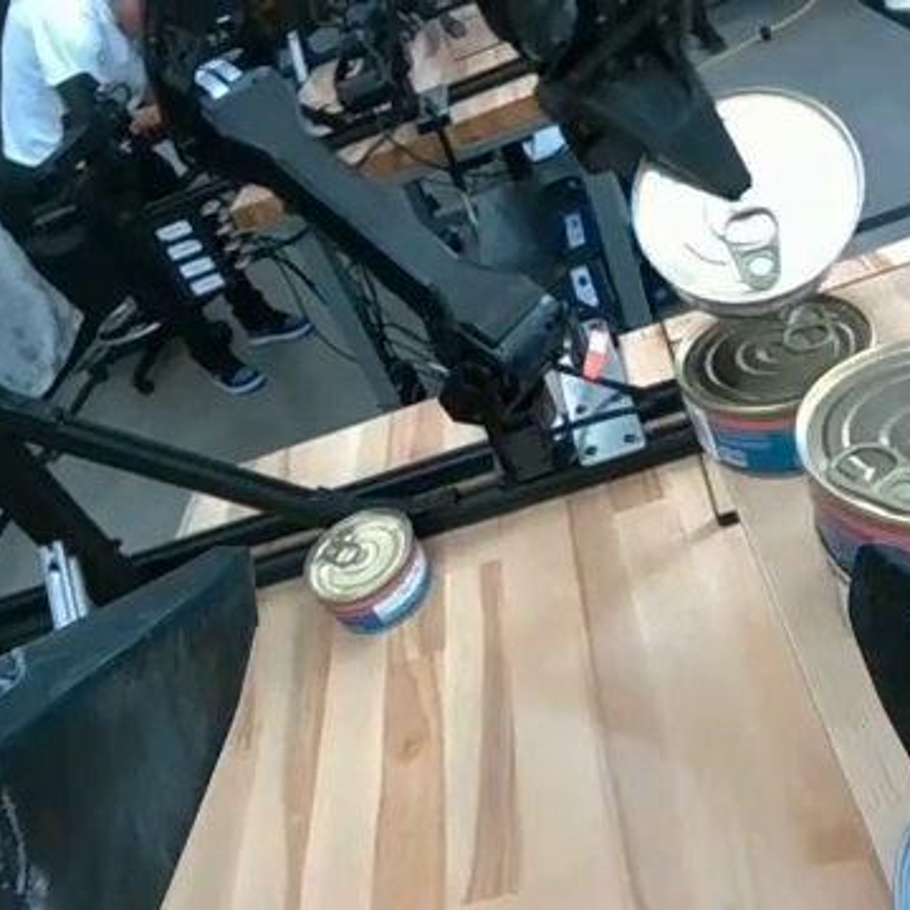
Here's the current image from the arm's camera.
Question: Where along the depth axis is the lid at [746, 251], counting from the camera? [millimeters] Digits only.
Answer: 321

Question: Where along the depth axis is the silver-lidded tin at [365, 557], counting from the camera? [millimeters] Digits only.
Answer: 591

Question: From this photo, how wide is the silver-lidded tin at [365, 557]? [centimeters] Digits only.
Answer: 7.9

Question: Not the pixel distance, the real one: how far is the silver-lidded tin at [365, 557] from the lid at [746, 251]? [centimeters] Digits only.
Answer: 36.5

